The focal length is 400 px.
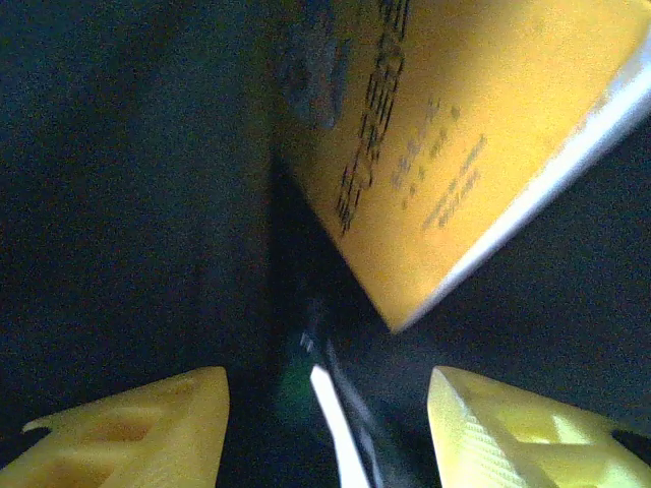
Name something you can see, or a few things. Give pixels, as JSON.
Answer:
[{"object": "yellow book", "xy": [458, 132]}]

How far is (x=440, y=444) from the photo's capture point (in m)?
0.085

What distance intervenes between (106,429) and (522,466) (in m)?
0.067

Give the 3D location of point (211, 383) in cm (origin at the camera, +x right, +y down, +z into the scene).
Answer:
(-2.3, 2.9, 8.2)

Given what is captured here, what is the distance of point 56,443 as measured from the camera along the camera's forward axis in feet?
0.197

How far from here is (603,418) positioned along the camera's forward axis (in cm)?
6.7

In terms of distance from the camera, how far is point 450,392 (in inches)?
3.10

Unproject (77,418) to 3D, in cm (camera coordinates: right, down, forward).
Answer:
(-4.2, 3.0, 6.7)

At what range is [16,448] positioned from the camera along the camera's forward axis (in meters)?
0.059

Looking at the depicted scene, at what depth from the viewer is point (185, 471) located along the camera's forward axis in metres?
0.068

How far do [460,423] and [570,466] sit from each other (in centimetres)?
1.9

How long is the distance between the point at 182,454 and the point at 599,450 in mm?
66

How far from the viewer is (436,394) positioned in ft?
0.287

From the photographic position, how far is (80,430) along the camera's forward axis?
0.210 ft
